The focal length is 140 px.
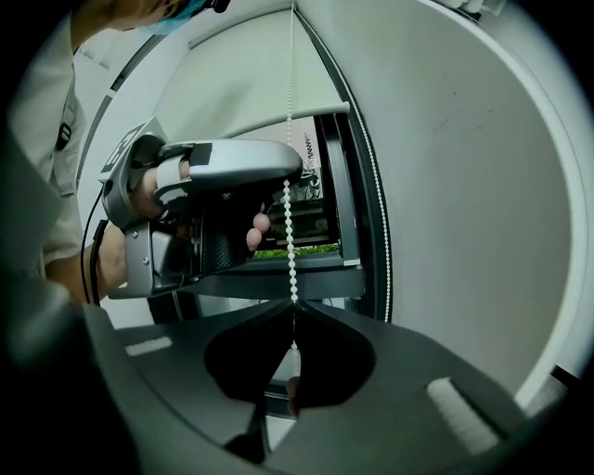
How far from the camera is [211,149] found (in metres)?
0.070

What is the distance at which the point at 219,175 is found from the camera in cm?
7.3

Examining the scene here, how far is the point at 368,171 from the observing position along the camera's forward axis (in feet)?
0.725

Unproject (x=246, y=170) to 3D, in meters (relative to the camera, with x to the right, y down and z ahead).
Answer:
(-0.031, -0.039, 0.078)

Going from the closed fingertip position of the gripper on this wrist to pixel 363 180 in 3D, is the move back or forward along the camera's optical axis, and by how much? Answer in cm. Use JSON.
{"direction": "forward", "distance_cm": 12.0}

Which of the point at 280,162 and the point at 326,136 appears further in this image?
the point at 326,136

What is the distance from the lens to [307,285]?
0.288 metres

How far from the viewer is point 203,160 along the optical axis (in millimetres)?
68

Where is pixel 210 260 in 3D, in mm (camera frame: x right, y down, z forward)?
(-72, 21, 104)

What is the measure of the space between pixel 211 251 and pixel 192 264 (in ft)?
0.064

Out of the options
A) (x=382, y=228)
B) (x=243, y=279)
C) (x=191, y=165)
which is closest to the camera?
(x=191, y=165)

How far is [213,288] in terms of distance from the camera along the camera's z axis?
0.328 meters

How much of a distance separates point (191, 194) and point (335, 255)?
266 millimetres

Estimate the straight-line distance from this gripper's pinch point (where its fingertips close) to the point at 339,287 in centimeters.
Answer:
20.3

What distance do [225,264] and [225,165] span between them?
0.077m

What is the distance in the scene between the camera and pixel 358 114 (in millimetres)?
220

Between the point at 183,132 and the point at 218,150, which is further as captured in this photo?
the point at 183,132

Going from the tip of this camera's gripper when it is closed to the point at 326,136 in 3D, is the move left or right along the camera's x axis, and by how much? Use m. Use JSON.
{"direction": "right", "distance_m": 0.070}

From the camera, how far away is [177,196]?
0.075m

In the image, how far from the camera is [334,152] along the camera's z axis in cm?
27.1

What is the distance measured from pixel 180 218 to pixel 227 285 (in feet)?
0.895

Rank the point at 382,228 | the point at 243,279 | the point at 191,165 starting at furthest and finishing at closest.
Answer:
the point at 243,279 → the point at 382,228 → the point at 191,165

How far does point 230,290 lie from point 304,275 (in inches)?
7.52

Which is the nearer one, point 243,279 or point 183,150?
point 183,150

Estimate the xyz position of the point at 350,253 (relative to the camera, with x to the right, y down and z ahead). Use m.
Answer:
(0.103, 0.037, 0.267)

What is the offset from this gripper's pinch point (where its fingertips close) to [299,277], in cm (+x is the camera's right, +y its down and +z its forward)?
(1.0, 3.8, 18.4)

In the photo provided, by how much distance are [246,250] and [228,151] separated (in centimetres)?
7.7
